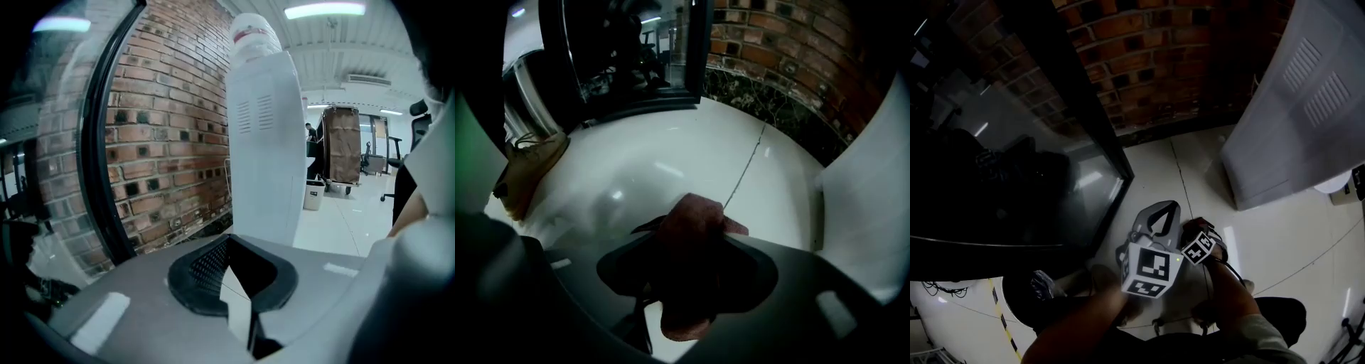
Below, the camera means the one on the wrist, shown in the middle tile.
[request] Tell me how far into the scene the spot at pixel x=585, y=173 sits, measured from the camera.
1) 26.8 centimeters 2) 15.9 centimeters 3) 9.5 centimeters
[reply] 2)
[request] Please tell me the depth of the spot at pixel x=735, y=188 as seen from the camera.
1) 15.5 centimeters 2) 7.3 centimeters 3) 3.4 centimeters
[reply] 1)
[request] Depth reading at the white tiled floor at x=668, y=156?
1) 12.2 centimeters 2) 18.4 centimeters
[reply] 2)
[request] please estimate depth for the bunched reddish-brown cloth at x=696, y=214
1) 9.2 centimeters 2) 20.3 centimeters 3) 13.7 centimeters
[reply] 1)
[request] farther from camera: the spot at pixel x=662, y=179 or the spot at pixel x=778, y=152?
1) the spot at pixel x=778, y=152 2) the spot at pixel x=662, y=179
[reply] 1)
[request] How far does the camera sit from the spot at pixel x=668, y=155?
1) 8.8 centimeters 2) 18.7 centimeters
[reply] 2)
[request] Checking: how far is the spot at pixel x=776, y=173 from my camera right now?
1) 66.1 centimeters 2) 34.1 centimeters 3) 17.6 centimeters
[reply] 3)
